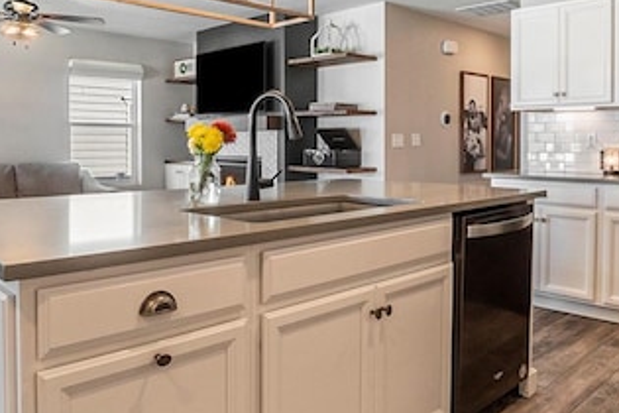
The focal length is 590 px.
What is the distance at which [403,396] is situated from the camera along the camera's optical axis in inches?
82.0

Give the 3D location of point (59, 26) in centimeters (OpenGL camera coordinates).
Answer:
(-198, 143, -457)

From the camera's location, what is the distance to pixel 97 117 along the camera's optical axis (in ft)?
22.5

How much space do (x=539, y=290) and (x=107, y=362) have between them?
3.44 meters

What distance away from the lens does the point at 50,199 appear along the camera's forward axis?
2.25 metres

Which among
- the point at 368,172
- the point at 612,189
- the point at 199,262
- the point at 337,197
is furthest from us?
the point at 368,172

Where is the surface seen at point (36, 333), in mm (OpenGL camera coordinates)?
(-539, -245, -1204)

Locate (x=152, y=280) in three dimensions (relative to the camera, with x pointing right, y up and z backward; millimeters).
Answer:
(-352, -160, -1354)

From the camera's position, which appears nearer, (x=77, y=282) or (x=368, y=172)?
(x=77, y=282)

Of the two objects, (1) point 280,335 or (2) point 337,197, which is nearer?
(1) point 280,335

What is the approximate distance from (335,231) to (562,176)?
270 centimetres

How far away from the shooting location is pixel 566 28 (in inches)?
157

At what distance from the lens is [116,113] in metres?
7.04

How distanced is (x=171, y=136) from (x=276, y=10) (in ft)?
17.1

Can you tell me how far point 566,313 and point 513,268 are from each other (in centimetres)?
181

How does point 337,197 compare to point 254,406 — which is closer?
point 254,406

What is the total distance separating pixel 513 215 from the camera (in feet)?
8.08

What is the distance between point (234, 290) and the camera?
1522 millimetres

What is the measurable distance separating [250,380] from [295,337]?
0.17 m

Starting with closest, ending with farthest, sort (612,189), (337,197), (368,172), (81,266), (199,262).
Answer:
(81,266) < (199,262) < (337,197) < (612,189) < (368,172)

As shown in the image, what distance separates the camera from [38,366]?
1221 mm

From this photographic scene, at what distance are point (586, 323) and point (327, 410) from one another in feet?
8.60

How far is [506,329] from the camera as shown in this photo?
98.3 inches
